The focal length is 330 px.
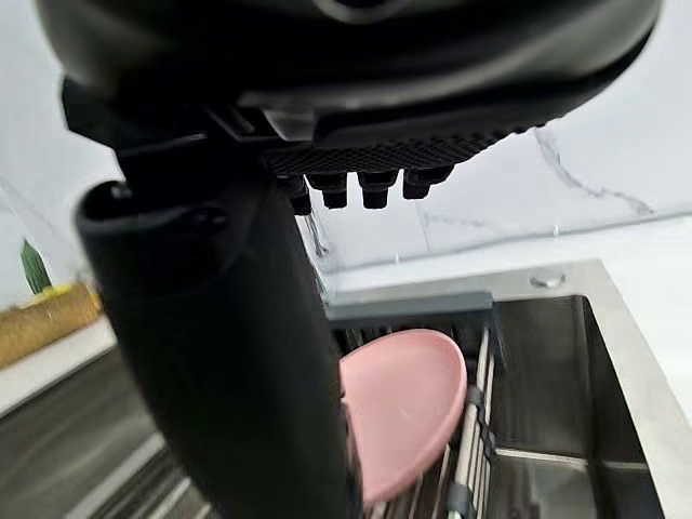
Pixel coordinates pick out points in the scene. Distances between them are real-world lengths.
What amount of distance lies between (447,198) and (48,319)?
0.890 metres

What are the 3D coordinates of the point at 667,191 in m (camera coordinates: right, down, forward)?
(0.369, -0.085, 0.377)

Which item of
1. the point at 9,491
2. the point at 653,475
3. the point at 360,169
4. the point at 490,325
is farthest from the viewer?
the point at 9,491

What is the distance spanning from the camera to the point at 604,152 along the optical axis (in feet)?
1.247

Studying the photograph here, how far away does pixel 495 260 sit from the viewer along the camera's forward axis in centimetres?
44.3

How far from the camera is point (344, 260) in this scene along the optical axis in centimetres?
56.2

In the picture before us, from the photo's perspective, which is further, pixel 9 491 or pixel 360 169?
pixel 9 491

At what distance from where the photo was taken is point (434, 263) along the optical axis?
0.492 meters

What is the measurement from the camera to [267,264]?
0.053 meters

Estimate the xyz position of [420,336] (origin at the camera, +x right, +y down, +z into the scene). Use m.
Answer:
(0.072, 0.076, 0.344)

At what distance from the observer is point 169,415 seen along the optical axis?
53 millimetres

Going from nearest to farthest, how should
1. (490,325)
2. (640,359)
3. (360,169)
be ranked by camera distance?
(360,169) → (640,359) → (490,325)

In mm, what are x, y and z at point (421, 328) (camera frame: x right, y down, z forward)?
(79, 73, 373)

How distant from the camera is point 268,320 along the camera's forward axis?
0.177 feet

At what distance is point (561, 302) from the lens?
306mm

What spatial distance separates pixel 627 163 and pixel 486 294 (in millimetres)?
229

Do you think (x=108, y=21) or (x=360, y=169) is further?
(x=360, y=169)

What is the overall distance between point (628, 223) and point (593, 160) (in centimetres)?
9.4

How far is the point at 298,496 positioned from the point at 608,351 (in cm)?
26.8

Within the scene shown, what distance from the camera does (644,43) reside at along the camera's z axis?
0.054 m

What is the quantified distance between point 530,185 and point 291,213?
1.443 feet

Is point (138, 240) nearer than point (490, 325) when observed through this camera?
Yes

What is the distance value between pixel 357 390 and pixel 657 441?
9.36 inches
